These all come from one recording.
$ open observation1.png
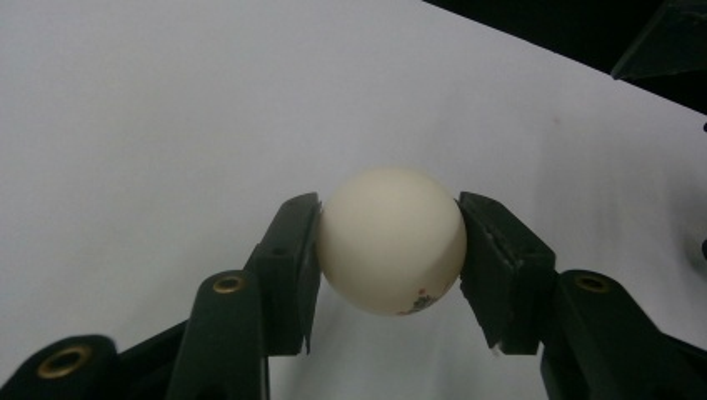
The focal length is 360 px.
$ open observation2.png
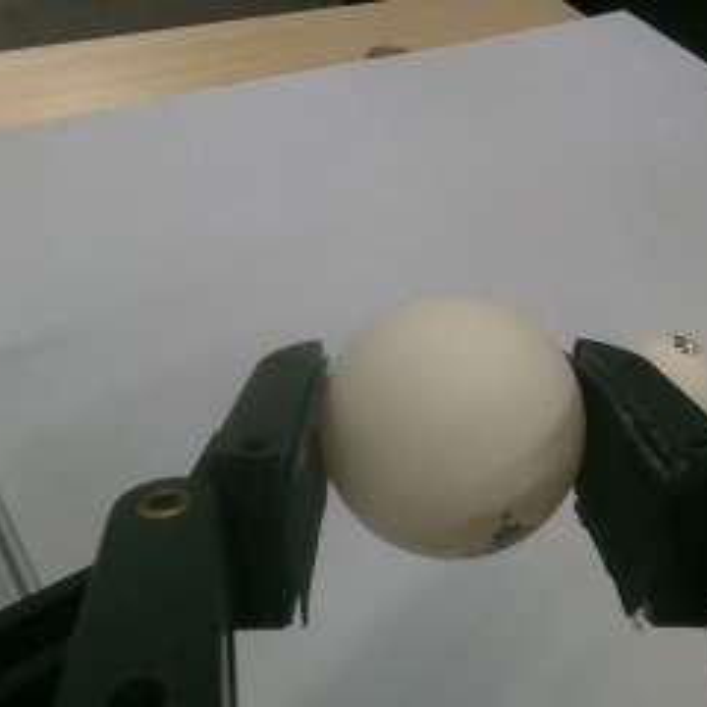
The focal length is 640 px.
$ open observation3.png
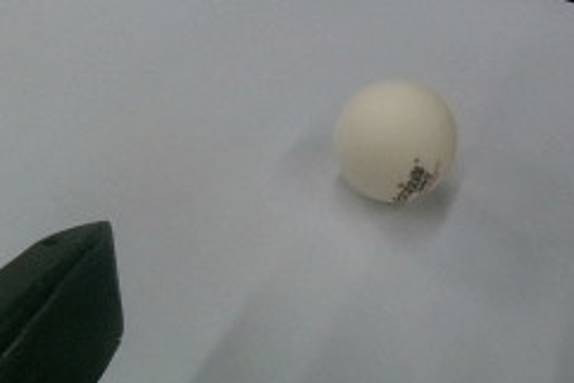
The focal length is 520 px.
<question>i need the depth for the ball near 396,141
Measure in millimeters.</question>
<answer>The depth is 151 mm.</answer>
